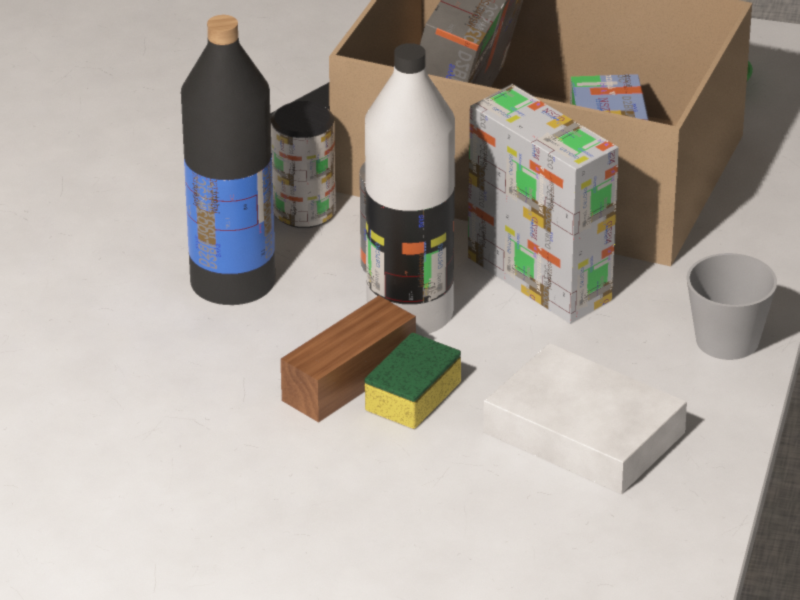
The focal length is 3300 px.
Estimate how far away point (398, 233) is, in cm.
324.7
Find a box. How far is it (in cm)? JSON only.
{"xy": [542, 202], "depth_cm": 328.8}
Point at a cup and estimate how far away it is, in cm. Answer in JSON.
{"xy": [730, 303], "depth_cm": 332.6}
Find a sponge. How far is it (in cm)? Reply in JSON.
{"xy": [412, 380], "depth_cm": 319.9}
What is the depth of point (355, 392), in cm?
323.8
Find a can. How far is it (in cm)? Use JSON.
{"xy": [303, 164], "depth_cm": 341.8}
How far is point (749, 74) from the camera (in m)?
3.672
